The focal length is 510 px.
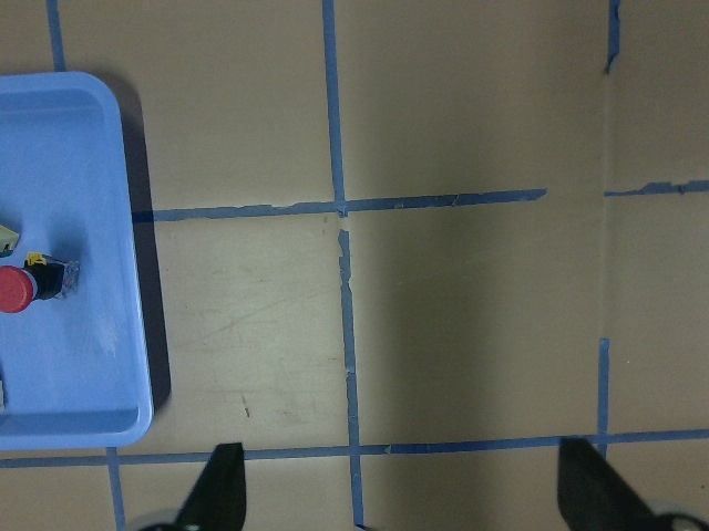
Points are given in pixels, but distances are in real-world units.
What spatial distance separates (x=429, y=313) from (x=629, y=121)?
24.6 cm

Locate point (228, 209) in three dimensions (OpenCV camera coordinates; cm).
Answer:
(-11.7, -5.3, 46.8)

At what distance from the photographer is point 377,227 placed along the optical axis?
46.9 centimetres

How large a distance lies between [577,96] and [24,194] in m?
0.503

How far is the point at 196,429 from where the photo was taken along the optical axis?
50.2cm

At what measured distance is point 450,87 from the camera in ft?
1.473

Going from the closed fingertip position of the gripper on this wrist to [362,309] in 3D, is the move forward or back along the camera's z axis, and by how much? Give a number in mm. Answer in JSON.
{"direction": "forward", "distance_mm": 320}

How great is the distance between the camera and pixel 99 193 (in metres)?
0.466

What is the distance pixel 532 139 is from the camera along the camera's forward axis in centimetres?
45.5

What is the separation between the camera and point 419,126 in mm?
454

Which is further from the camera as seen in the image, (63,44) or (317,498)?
(317,498)

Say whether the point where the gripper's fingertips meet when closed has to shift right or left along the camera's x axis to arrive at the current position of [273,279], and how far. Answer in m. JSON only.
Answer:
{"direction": "left", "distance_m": 0.091}

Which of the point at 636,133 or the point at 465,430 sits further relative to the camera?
the point at 465,430

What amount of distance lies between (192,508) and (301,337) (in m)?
0.374

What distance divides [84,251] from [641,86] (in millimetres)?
521

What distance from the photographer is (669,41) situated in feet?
1.446

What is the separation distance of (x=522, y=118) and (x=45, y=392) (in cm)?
51.5

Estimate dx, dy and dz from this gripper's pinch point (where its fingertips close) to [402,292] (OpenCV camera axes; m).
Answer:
(0.030, -0.034, 0.318)

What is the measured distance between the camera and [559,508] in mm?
145

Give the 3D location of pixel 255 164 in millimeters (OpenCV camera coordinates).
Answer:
(-92, -93, 461)

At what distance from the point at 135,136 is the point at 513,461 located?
0.469 meters

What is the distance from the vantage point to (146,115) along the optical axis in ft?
1.494

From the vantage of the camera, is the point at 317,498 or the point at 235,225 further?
the point at 317,498

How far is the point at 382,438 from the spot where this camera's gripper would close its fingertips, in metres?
0.358

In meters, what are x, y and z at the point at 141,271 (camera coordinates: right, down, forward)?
(-0.201, 0.004, 0.477)
